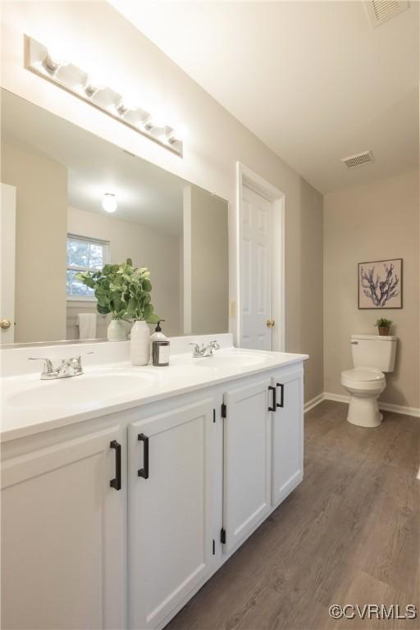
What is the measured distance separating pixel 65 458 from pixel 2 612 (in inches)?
11.7

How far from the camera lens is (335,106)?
82.0 inches

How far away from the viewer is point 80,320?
4.27 feet

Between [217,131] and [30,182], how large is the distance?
4.50ft

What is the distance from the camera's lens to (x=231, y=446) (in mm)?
1190

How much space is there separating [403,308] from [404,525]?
225 centimetres

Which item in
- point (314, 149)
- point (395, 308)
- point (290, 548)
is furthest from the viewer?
point (395, 308)

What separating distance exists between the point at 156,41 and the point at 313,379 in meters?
3.21

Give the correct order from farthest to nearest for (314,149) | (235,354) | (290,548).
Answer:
(314,149)
(235,354)
(290,548)

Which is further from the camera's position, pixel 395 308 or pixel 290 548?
pixel 395 308

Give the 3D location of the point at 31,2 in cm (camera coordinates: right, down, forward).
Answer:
(-68, -120, 112)

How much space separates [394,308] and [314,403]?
1.36m

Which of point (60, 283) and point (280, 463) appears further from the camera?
point (280, 463)

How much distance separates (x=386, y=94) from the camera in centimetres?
198

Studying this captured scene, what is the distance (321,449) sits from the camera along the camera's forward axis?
7.58 ft

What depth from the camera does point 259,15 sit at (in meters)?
1.45

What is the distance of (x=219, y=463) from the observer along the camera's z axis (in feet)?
3.74

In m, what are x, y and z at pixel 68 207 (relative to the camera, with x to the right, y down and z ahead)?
(-0.62, -0.47, 1.27)

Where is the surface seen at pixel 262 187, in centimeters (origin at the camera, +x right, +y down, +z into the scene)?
(45, -108, 248)

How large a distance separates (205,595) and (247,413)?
69 centimetres

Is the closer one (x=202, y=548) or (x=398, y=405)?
(x=202, y=548)

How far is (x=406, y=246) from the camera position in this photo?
309cm

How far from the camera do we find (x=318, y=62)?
173cm
